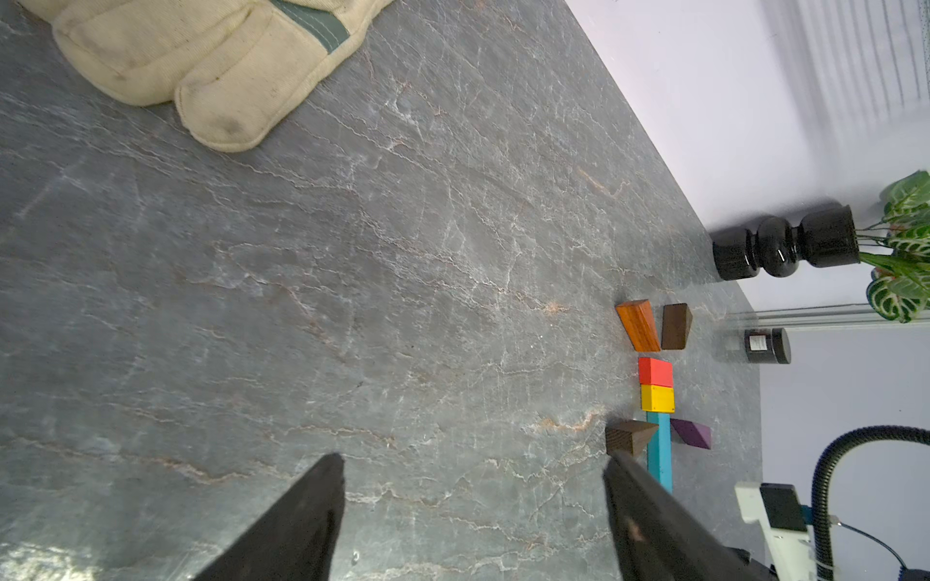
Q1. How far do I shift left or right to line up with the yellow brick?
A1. The left/right gap between the gripper fingers and the yellow brick measures 22.6 cm to the right.

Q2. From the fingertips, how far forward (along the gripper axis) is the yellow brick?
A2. To be level with the yellow brick, the gripper must still advance 23.3 cm.

